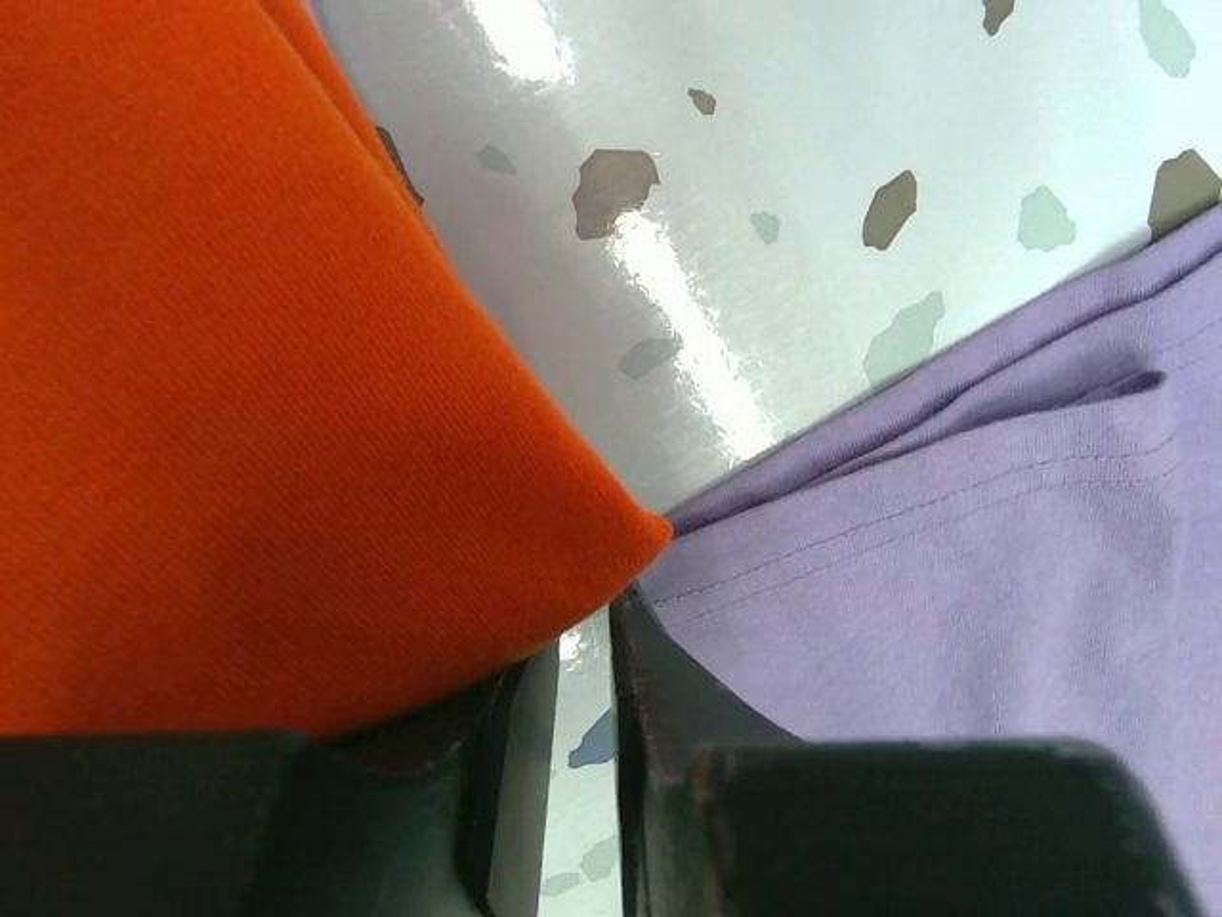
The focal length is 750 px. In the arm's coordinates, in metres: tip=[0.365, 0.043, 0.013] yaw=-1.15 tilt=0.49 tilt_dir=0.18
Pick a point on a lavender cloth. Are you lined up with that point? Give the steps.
Lavender cloth: at (978, 558)
Spot straight below the gripper: (580, 577)
Offset right in the image: about 0.088 m
Offset up in the image: about -0.001 m
Image right, in the arm's axes = (cos(yaw), sin(yaw)) = (cos(-1.15), sin(-1.15)) = (0.408, -0.913)
Image up, in the arm's axes = (-sin(yaw), cos(yaw)) = (0.913, 0.408)
Move = offset right * image right + offset up * image up = 0.088 * (0.408, -0.913) + (-0.001) * (0.913, 0.408) = (0.035, -0.081) m
Goal = tip + move = (0.365, 0.043) + (0.035, -0.081) = (0.400, -0.038) m
Distance to move = sqrt(0.035^2 + (-0.081)^2) = 0.088 m
Lined up (within 0.02 m)? 0.088 >= 0.02, so no
